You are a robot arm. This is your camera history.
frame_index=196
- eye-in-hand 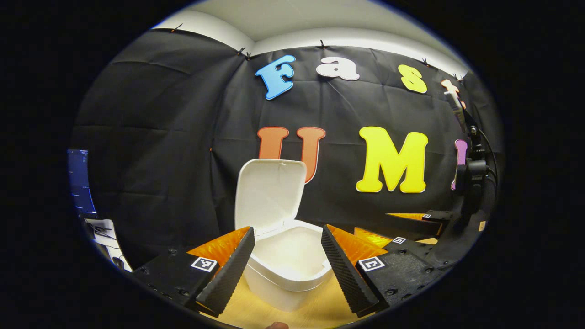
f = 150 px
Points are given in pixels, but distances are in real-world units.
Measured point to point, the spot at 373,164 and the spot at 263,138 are forty-seven centimetres apart.
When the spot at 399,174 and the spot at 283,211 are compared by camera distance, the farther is the spot at 399,174.
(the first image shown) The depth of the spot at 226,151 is sixty-five centimetres.
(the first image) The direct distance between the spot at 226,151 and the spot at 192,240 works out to fifty-seven centimetres.
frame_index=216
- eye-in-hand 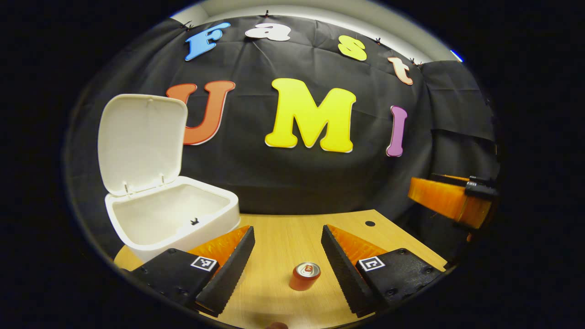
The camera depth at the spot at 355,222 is fifty-seven centimetres.
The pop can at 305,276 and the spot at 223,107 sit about fifty-nine centimetres from each other.
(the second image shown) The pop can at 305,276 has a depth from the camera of twenty-two centimetres.
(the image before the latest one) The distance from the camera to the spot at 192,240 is fifty-four centimetres.
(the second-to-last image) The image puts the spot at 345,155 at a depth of fifty-four centimetres.
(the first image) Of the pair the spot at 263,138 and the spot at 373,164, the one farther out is the spot at 263,138.
